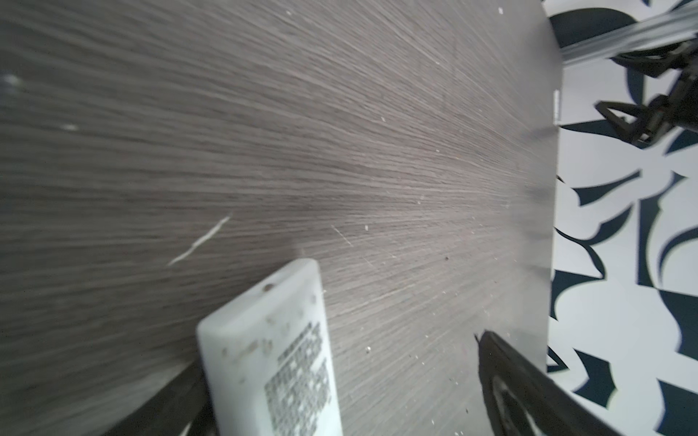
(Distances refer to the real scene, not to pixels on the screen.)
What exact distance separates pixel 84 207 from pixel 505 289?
0.40 meters

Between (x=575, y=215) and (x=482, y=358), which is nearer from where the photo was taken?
(x=482, y=358)

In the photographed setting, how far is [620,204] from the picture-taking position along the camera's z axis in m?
0.52

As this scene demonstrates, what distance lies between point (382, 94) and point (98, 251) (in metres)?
0.14

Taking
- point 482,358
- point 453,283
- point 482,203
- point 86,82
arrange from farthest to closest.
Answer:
point 482,203 > point 453,283 > point 482,358 > point 86,82

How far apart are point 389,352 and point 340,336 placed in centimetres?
5.0

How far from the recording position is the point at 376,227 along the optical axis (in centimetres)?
15.1

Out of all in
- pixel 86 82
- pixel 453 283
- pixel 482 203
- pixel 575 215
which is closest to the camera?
pixel 86 82

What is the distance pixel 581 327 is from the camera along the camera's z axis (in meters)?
0.56

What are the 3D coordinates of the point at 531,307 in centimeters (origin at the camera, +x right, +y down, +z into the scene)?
(30.7, 16.4, 43.2)

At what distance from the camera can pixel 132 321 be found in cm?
7.7

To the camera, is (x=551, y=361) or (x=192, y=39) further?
(x=551, y=361)

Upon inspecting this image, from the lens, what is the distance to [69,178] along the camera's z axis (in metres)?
0.07

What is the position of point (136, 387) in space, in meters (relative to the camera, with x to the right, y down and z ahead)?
(-0.071, 0.054, 0.079)

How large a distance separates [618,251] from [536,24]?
0.47 meters

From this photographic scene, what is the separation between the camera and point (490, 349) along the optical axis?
3.29 inches

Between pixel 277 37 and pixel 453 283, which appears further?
pixel 453 283

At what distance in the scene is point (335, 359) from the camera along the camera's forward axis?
0.13 m

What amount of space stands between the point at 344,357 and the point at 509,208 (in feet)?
0.96

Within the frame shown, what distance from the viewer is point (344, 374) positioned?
0.14 m

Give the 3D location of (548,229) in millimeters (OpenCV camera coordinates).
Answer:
(389, 41, 500)

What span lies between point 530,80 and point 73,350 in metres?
0.50

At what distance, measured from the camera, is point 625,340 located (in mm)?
512
